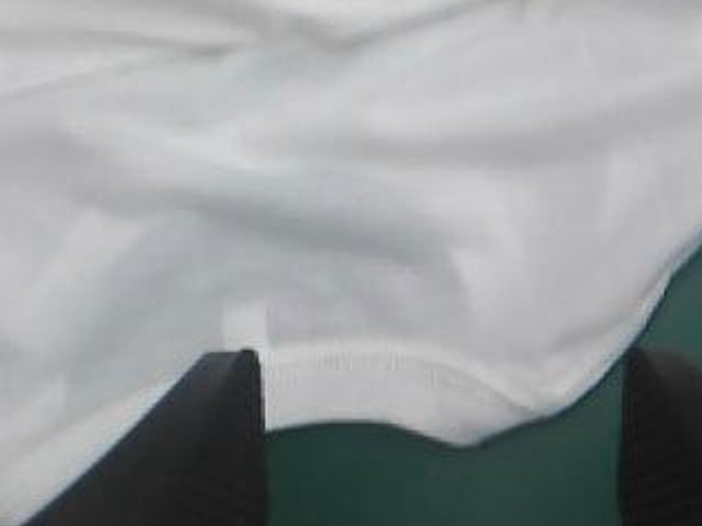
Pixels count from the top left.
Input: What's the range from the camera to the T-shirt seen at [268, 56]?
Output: 383 millimetres
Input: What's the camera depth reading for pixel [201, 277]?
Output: 369 millimetres
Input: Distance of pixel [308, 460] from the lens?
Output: 353 millimetres
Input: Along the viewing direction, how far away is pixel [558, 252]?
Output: 339 millimetres
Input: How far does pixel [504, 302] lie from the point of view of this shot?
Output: 340 millimetres
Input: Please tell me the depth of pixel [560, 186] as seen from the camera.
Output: 343 millimetres
